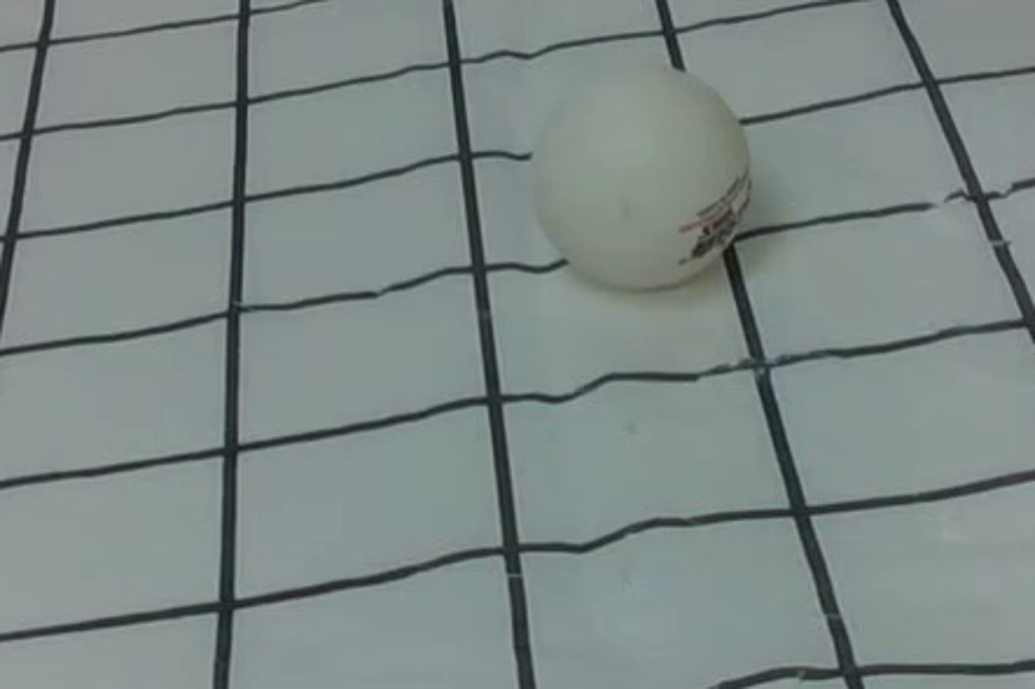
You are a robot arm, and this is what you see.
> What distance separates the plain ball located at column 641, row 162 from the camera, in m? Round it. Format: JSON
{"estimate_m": 0.37}
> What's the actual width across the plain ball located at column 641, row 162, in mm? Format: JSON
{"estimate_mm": 39}
